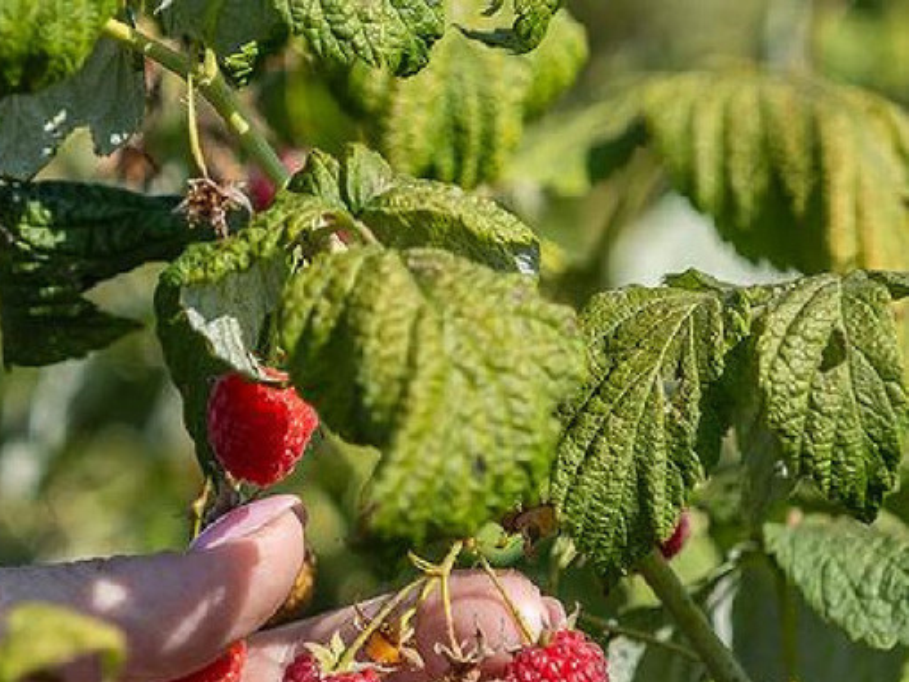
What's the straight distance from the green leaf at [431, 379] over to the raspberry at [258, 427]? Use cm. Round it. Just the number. 7
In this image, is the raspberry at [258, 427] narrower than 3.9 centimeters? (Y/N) Y
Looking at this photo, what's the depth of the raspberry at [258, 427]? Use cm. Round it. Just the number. 52
